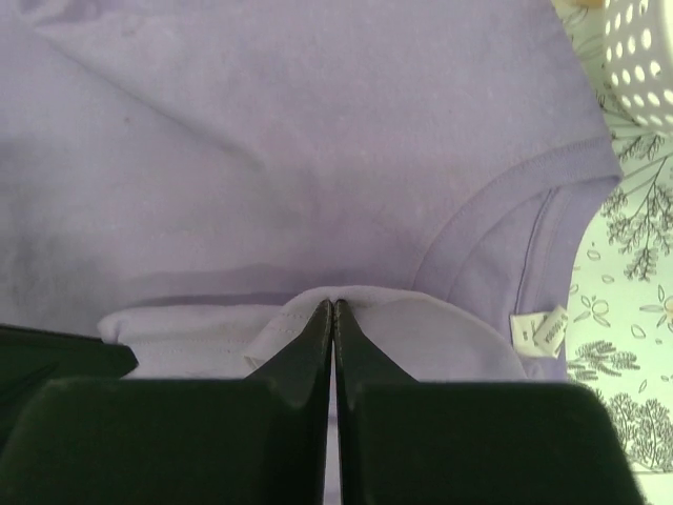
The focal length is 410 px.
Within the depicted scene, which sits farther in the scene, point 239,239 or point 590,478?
point 239,239

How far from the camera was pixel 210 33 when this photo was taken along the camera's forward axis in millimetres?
215

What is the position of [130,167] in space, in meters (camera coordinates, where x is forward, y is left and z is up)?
(0.232, 0.117, 0.051)

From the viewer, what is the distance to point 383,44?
208 mm

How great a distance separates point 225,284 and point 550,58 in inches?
8.13

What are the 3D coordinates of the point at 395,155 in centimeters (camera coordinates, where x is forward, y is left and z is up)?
(21.7, -3.1, 5.3)

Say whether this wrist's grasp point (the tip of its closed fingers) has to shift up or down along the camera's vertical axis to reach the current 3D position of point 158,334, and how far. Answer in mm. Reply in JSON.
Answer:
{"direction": "down", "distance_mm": 23}

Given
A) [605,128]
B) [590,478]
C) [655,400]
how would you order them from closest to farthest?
[590,478] → [605,128] → [655,400]

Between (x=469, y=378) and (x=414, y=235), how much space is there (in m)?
0.08

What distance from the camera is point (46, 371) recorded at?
0.598 ft

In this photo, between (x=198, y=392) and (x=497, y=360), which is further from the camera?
(x=497, y=360)

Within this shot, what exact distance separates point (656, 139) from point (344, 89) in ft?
0.52

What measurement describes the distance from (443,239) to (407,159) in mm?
46

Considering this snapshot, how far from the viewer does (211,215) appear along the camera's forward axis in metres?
0.23

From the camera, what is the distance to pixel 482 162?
212mm

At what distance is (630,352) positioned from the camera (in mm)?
222

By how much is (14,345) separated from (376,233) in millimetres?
174

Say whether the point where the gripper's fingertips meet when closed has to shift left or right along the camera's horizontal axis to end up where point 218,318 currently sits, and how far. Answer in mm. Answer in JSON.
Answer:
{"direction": "left", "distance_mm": 64}

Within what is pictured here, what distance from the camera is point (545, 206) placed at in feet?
0.70

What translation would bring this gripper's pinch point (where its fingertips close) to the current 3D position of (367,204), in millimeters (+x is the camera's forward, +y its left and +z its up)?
(73, -18, 47)

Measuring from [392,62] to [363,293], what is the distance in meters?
0.12

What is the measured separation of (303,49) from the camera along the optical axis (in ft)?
0.70

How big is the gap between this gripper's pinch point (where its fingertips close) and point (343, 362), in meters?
0.06

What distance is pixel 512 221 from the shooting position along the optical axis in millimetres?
216

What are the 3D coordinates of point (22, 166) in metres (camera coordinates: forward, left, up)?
(0.239, 0.184, 0.053)

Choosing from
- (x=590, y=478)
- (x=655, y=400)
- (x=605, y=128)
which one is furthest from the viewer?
(x=655, y=400)
